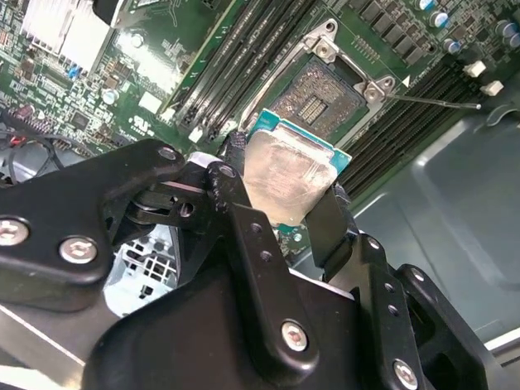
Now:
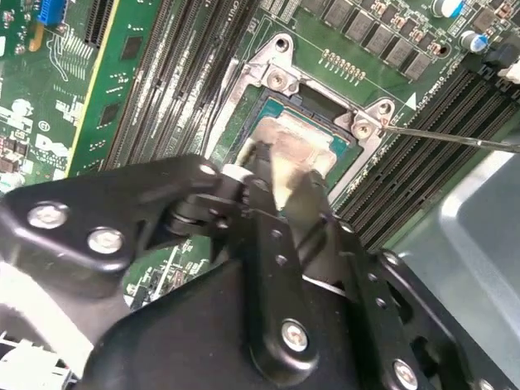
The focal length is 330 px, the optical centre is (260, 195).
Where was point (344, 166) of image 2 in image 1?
[354, 120]
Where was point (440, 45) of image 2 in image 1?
[430, 45]
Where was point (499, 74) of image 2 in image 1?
[463, 69]
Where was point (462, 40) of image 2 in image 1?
[444, 44]
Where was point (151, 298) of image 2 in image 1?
hidden
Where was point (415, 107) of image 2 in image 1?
[408, 85]
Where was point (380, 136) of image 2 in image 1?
[382, 101]
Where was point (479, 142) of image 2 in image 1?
[444, 103]
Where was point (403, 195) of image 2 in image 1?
[390, 148]
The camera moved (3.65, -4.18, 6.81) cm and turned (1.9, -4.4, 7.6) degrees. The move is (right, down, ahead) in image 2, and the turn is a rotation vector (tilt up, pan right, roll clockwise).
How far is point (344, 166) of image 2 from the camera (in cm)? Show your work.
In image 1: (354, 120)
Lens distortion: small
Corrected for the turn = (354, 120) rotated by (-1.9, 4.4, -7.6) degrees = (371, 116)
Disparity in y = 116 - 166 = -50 px
Pixels from centre = 116 - 195 = -79 px
Depth = (focal length * move down - pixels from centre * move ahead) / disparity = (330 * (-4.18) - (-79) * 6.81) / (-50) = (-1379.4 - (-537.99)) / (-50) = -841.41 / (-50) = 16.8 cm
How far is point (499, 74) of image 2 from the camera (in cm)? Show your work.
In image 1: (463, 69)
Lens distortion: small
Corrected for the turn = (463, 69) rotated by (-1.9, 4.4, -7.6) degrees = (478, 47)
Disparity in y = 47 - 74 = -27 px
Pixels from centre = 47 - 195 = -148 px
Depth = (focal length * move down - pixels from centre * move ahead) / disparity = (330 * (-4.18) - (-148) * 6.81) / (-27) = (-1379.4 - (-1007.88)) / (-27) = -371.52 / (-27) = 13.8 cm
